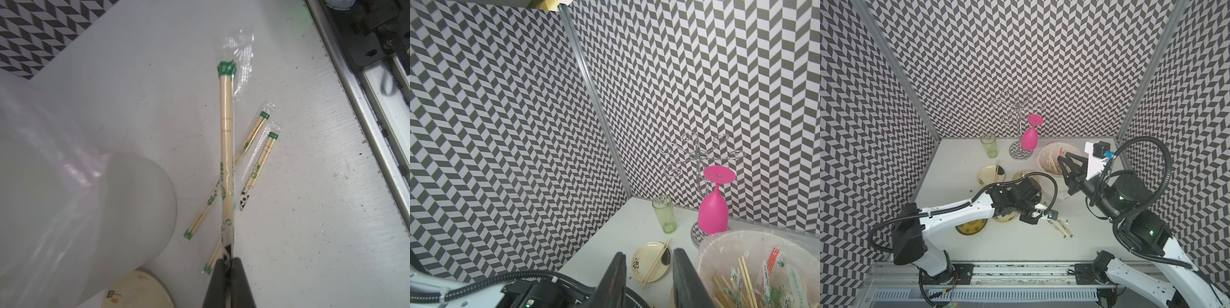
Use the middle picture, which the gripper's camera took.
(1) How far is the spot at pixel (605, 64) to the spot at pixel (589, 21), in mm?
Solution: About 155 mm
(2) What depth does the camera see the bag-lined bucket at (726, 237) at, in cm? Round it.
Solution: About 31 cm
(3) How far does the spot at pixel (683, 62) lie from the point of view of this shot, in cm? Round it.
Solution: About 53 cm
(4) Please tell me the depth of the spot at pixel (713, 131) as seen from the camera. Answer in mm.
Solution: About 541 mm
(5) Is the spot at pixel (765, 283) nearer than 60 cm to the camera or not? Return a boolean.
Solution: True
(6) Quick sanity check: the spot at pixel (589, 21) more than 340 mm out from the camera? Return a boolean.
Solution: True
